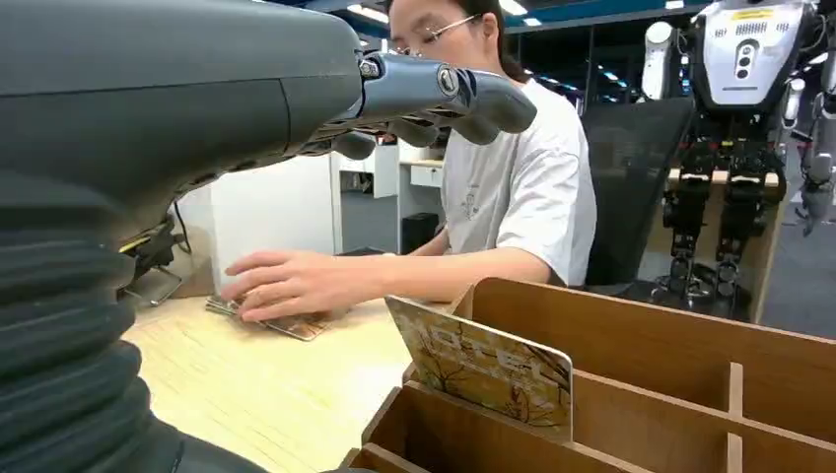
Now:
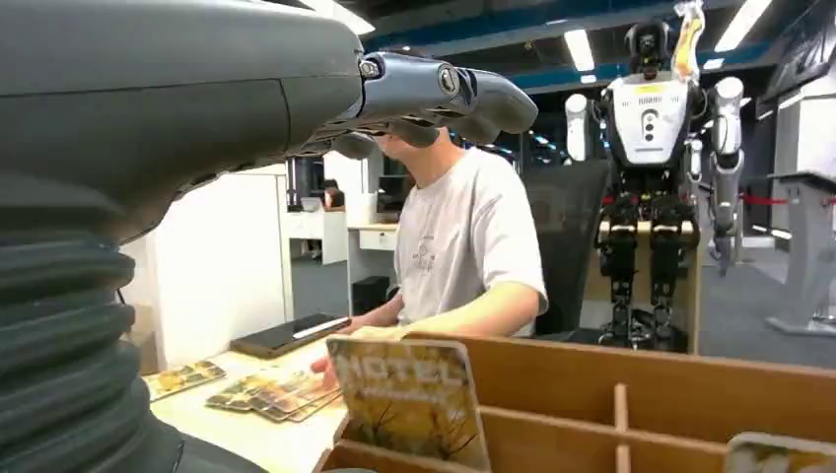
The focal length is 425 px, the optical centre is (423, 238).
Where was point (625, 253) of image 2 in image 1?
[694, 204]
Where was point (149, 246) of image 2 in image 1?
hidden
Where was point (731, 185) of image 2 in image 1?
[833, 133]
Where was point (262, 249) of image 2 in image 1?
[312, 182]
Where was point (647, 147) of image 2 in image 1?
[738, 85]
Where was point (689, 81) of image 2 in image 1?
[806, 4]
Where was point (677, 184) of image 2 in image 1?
[767, 130]
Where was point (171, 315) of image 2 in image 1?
[224, 242]
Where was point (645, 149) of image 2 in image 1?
[735, 88]
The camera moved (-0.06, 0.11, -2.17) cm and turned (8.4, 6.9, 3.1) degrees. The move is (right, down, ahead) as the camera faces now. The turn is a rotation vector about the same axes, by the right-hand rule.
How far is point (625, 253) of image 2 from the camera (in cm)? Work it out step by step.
Match in image 1: (694, 204)
Lens distortion: small
With the camera's turn undone = (694, 204) rotated by (-8.4, -6.9, -3.1) degrees = (626, 254)
Shift in x = 626 - 625 = 1 px, too small to triangulate
Estimated depth: about 185.1 cm
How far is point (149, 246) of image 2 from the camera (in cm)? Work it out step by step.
Match in image 1: hidden, so can't triangulate
Estimated depth: about 48.2 cm
